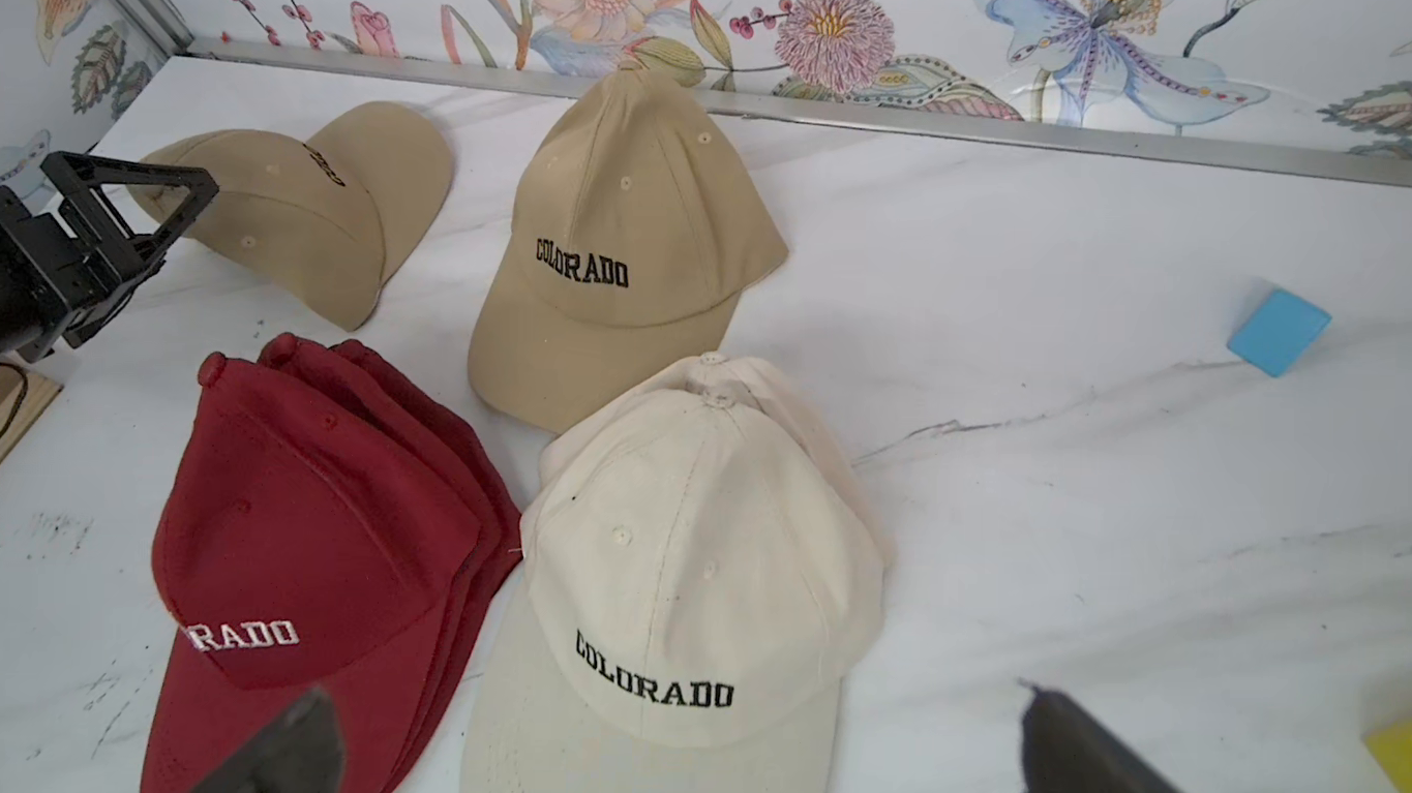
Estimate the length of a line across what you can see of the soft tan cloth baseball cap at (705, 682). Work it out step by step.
Actual size ≈ 17.7 cm
Edges: (504, 619), (835, 723)
Apparent size = √((835 - 504)² + (723 - 619)²) = 347 px
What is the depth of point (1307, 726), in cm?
31.9
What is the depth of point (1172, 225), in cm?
45.1
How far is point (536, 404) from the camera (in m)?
0.451
